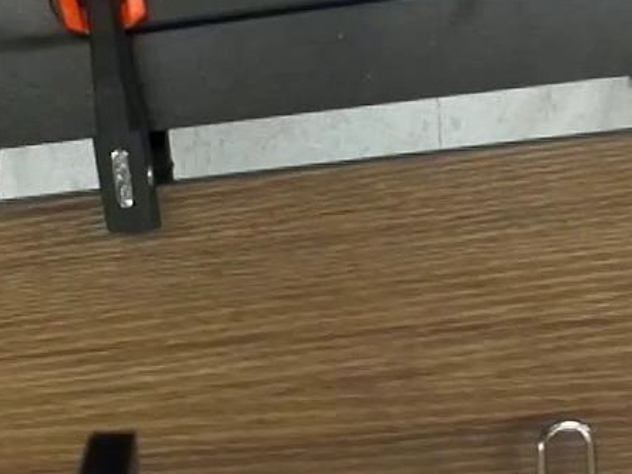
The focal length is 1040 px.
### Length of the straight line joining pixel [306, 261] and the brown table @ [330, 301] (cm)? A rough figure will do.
2

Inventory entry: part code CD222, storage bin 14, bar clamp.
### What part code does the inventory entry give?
CD222

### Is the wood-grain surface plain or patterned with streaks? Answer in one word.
Streaked

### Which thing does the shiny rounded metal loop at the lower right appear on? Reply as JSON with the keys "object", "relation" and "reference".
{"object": "metal loop", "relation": "on", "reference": "wood-grain surface"}

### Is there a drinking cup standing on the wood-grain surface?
No, there isn't one.

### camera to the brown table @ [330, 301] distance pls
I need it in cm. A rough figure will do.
40

